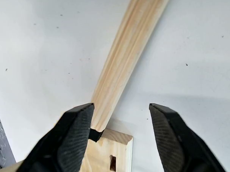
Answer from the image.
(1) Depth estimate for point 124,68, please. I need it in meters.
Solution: 0.124
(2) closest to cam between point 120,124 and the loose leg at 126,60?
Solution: loose leg at 126,60
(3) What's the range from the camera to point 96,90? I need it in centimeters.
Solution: 14.0
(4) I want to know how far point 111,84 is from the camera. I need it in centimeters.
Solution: 13.0
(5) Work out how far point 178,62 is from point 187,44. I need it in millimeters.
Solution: 18
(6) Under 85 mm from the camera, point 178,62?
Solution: nope
